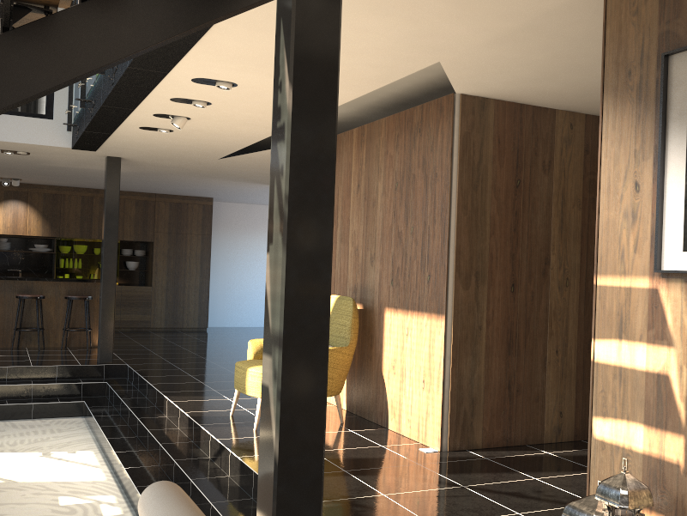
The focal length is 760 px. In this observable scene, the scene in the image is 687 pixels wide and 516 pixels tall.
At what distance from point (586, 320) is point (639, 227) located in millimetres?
3124

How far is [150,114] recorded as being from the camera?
23.2 feet

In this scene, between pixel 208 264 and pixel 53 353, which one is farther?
pixel 208 264

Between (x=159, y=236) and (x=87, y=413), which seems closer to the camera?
(x=87, y=413)

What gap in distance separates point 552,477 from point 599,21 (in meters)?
2.91

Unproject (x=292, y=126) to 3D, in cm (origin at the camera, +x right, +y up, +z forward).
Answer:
(-17, 43, 251)

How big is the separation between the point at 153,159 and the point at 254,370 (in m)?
4.77

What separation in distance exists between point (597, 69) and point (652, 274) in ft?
7.11

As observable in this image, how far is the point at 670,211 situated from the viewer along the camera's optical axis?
3068mm

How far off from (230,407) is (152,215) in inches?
339

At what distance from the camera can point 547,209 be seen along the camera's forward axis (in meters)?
6.05

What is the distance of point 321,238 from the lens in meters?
2.56

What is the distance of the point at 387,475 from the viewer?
16.3 feet

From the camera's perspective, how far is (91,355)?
35.2ft

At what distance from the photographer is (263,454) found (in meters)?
2.60

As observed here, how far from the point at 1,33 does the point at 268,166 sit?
24.0 ft

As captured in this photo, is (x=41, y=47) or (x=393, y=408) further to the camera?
(x=393, y=408)

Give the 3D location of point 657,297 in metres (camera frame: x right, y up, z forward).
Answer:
(1.31, -0.17, 3.14)

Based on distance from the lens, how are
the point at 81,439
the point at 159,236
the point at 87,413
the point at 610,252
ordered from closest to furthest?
the point at 610,252, the point at 81,439, the point at 87,413, the point at 159,236

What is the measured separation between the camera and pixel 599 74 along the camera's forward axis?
5004 millimetres

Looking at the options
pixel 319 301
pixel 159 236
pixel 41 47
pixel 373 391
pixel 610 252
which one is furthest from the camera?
pixel 159 236

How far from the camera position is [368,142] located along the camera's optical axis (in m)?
7.01

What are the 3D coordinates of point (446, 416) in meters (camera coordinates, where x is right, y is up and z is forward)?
(0.77, -1.19, 5.69)
